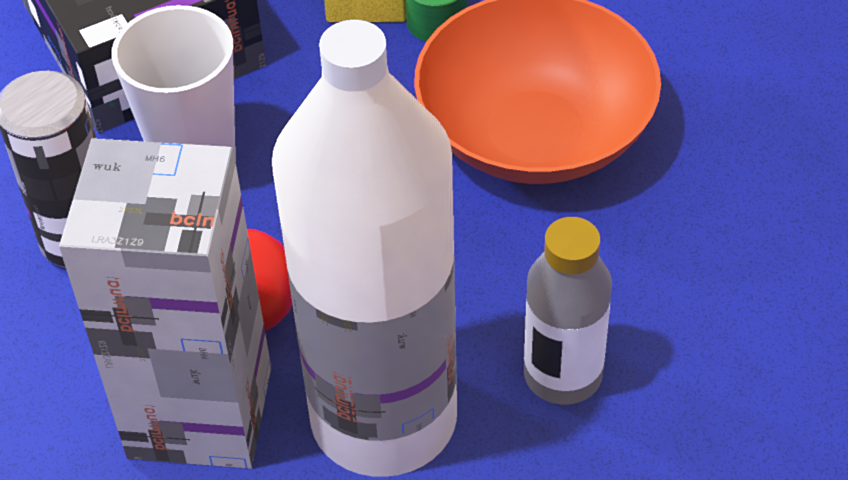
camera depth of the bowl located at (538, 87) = 45.8 inches
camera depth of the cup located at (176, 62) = 43.1 inches
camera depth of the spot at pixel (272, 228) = 43.3 inches
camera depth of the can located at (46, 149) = 38.9 inches
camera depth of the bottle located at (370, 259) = 32.3 inches
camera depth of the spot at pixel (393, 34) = 47.5 inches
